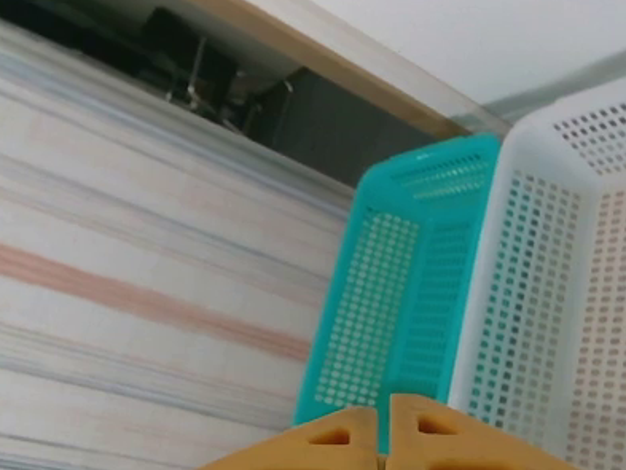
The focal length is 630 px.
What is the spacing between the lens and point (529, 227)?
581 millimetres

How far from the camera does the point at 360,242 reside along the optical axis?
0.812 metres

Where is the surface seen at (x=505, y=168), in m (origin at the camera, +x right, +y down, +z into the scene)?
(0.185, -0.064, 0.584)

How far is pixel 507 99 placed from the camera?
748 millimetres

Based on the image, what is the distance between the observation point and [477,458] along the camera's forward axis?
73 mm

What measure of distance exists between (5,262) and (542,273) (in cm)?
63.6

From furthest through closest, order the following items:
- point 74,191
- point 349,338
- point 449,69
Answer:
point 74,191 → point 349,338 → point 449,69

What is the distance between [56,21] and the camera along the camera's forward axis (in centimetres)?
360.9

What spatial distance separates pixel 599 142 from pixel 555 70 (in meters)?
0.141

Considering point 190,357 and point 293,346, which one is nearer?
point 190,357

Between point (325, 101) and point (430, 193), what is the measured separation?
9.329ft

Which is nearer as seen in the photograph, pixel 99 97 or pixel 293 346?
pixel 99 97

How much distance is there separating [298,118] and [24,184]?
3045mm

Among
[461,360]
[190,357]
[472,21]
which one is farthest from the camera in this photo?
[190,357]

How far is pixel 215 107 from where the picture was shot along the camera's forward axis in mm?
3931

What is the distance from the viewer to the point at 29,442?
0.811 meters

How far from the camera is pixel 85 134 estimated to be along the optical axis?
2.831 feet

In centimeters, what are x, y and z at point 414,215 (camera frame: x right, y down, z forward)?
(13.7, -2.6, 83.2)

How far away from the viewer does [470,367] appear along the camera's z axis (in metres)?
0.542

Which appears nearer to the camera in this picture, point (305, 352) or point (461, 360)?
point (461, 360)

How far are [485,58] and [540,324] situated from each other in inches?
11.83

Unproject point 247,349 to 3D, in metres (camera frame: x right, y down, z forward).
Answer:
(-0.093, 0.168, 0.949)

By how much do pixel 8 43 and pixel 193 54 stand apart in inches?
119.33
